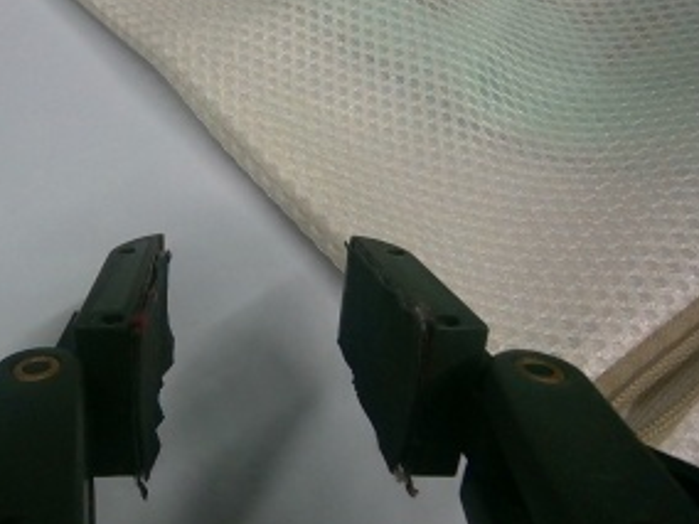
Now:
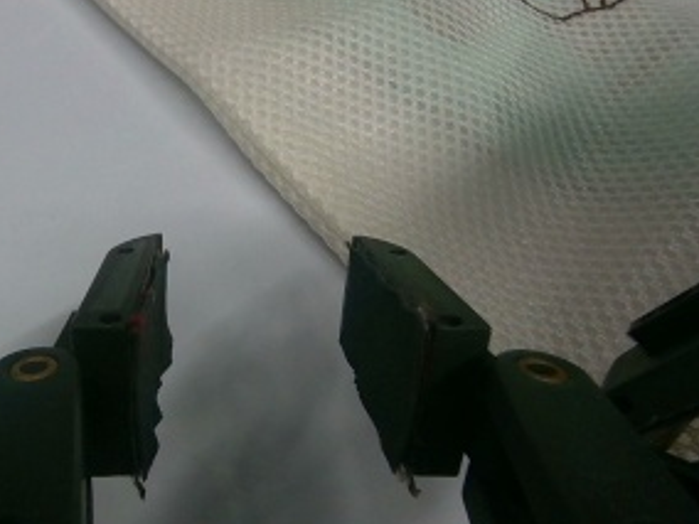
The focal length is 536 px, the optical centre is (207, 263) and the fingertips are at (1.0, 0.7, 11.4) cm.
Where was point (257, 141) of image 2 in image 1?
[226, 123]
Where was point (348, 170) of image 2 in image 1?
[322, 151]
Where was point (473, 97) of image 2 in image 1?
[455, 68]
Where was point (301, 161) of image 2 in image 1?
[272, 142]
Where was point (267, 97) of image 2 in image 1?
[235, 76]
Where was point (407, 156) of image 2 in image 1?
[386, 133]
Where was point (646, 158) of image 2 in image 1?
[643, 125]
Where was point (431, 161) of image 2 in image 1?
[412, 137]
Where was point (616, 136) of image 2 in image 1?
[611, 103]
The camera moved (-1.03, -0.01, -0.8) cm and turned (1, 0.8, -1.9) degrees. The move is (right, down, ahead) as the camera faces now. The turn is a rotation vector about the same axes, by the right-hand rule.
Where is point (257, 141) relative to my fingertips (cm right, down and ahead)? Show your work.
Same point in image 1: (226, 123)
Lens distortion: small
With the camera's turn undone = (226, 123) rotated by (-1, -0.8, 1.9) degrees = (223, 134)
Disparity in x = 223 - 257 = -34 px
Pixels from centre = 223 - 207 = 16 px
Depth = (focal length · move right - pixels from centre · move ahead) / disparity = (536 · (-1.03) - 16 · (-0.8)) / (-34) = (-552.08 - (-12.8)) / (-34) = -539.28 / (-34) = 15.9 cm
Right of the camera = (x - centre x) · depth / focal length = (257 - 207) · 15.9 / 536 = 1.5 cm
Down from the camera = (y - centre y) · depth / focal length = (141 - 263) · 15.9 / 536 = -3.6 cm
From the fingertips = (right, down, depth) - fingertips = (1.5, -3.6, 15.9) - (1.0, 0.7, 11.4) = (0.5, -4.3, 4.5) cm
If I closed now, would that point be between the fingertips? no
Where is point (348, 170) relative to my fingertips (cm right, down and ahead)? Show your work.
Same point in image 1: (322, 151)
Lens distortion: small
With the camera's turn undone = (322, 151) rotated by (-1, -0.8, 1.9) degrees = (317, 165)
Disparity in x = 317 - 348 = -31 px
Pixels from centre = 317 - 207 = 110 px
Depth = (focal length · move right - pixels from centre · move ahead) / disparity = (536 · (-1.03) - 110 · (-0.8)) / (-31) = (-552.08 - (-88)) / (-31) = -464.08 / (-31) = 15.0 cm
Right of the camera = (x - centre x) · depth / focal length = (348 - 207) · 15.0 / 536 = 3.9 cm
Down from the camera = (y - centre y) · depth / focal length = (170 - 263) · 15.0 / 536 = -2.6 cm
From the fingertips = (right, down, depth) - fingertips = (3.9, -2.6, 15.0) - (1.0, 0.7, 11.4) = (2.9, -3.3, 3.6) cm
If I closed now, would that point be between the fingertips? no
